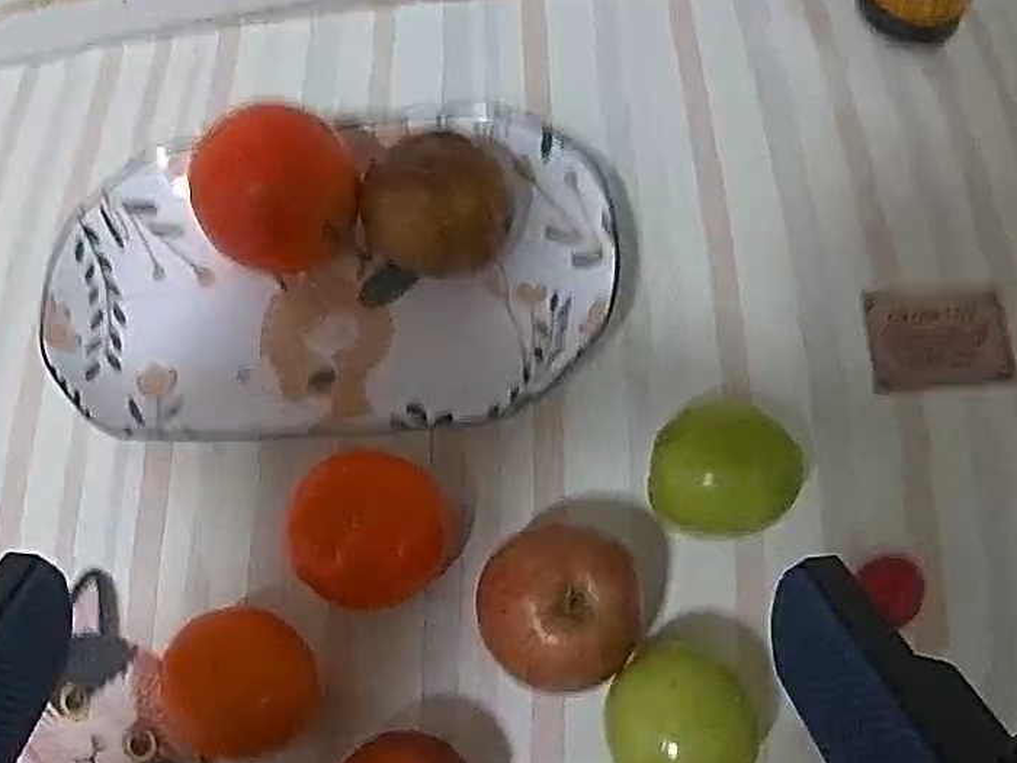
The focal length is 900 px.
(1) Which side should I shove the small brown card near (942, 340) from, right or left, so it slides out of the frame across the more distant side edge? Return JSON.
Solution: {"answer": "right"}
(2) If this photo were rotated 180 degrees, which side would the small brown card near (942, 340) be on, right or left? Return JSON.
Solution: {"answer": "left"}
(3) Turn the image a quarter turn anticlockwise: which of the red apple or the small brown card near (942, 340) is then nearer the left-hand edge? Return JSON.
Solution: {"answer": "the small brown card"}
